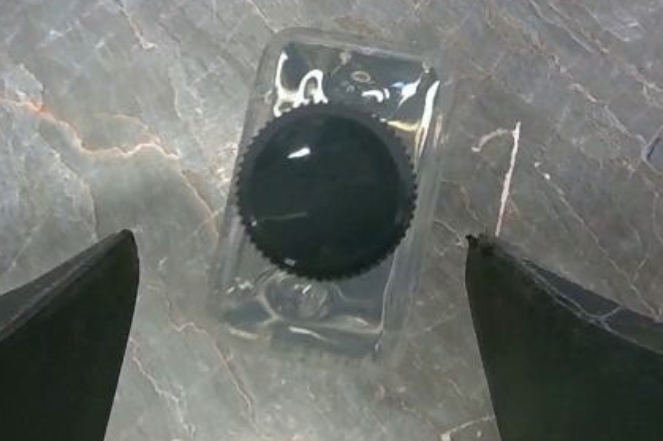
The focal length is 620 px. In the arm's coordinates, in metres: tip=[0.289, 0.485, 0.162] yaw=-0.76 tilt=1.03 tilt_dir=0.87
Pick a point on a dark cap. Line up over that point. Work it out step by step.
Dark cap: pixel (326, 192)
Where the gripper would land: (299, 253)
Gap right in the picture ≈ 0.008 m
Gap up in the picture ≈ 0.010 m
Picture right, in the arm's axes = (cos(yaw), sin(yaw)) = (cos(-0.76), sin(-0.76)) = (0.725, -0.689)
Picture up, in the arm's axes = (-sin(yaw), cos(yaw)) = (0.689, 0.725)
Move = gap right × picture right + gap up × picture up = 0.008 × (0.725, -0.689) + 0.010 × (0.689, 0.725) = (0.013, 0.002) m
Goal = tip + move = (0.289, 0.485) + (0.013, 0.002) = (0.302, 0.487) m
Length of the move = √(0.013² + 0.002²) = 0.013 m
Already lined up (within 0.02 m)? 0.013 < 0.02, so yes
